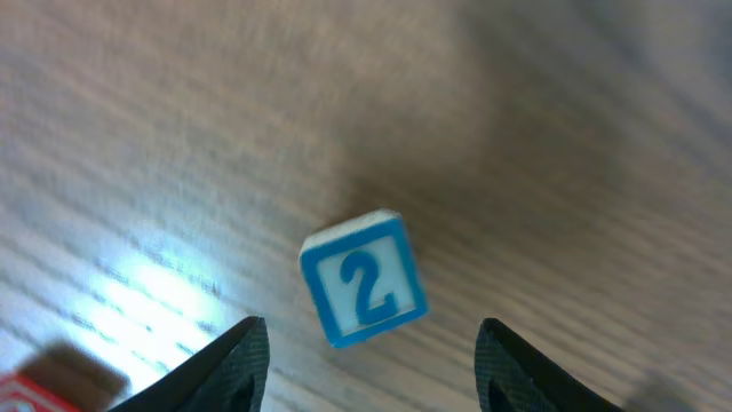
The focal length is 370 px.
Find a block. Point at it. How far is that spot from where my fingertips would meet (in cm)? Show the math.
Where the fingertips would meet: pixel (364, 337), depth: about 9.5 cm
Block: pixel (357, 258), depth: about 9.9 cm
Ahead = object depth - fingertip depth = 9.9 - 9.5 = 0.4 cm
Right of the fingertips: about -0.2 cm
Down from the fingertips: about -2.0 cm
Straight-line distance = sqrt(ahead^2 + right^2 + down^2) = sqrt(0.4^2 + (-0.2)^2 + (-2.0)^2) = 2.0 cm
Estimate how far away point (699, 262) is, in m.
0.147
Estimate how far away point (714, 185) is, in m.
0.147
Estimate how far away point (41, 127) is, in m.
0.120
